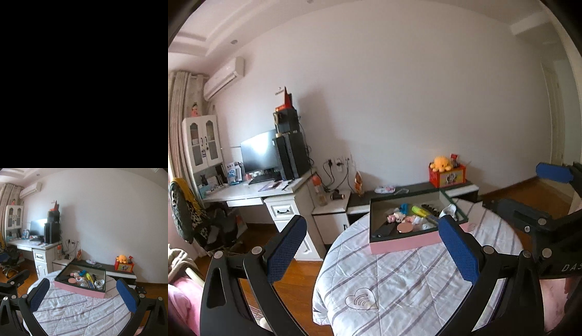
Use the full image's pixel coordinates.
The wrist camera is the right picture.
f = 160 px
Question: Quick one: the pink box at pixel column 401, row 243 or the orange plush at pixel column 441, row 163, which is farther out from the camera?
Answer: The orange plush.

Question: Quick one: the spot at pixel column 455, row 178 or the yellow highlighter at pixel column 420, row 210, which is farther out from the camera?
Answer: The spot at pixel column 455, row 178.

Question: Quick one: the white desk at pixel column 245, row 191 or the round pink compact at pixel column 404, row 227, which is farther out from the camera?
Answer: The white desk.

Question: Quick one: the spot at pixel column 317, row 209 or the round table at pixel column 388, row 279, which is farther out from the camera?
Answer: The spot at pixel column 317, row 209.

